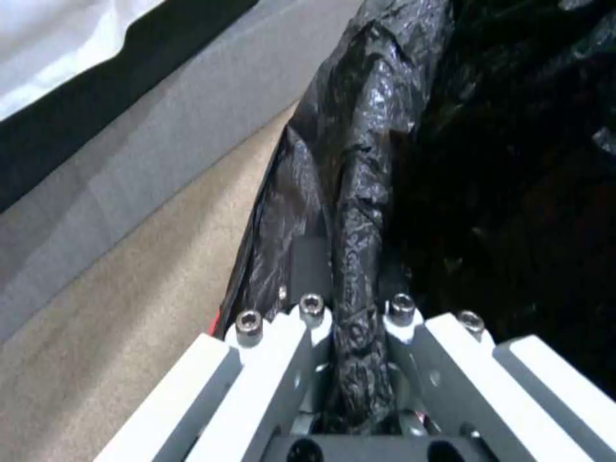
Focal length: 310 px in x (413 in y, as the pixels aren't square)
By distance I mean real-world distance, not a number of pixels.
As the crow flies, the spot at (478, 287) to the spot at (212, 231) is 43.2 cm.
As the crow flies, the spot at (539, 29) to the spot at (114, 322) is 52.8 cm.
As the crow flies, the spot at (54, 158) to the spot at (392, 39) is 37.2 cm.
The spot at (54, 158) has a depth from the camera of 33.4 cm.
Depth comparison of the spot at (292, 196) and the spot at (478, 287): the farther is the spot at (478, 287).
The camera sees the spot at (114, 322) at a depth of 45.5 cm.
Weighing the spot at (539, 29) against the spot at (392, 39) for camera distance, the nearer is the spot at (392, 39).
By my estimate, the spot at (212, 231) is 54.5 cm from the camera.
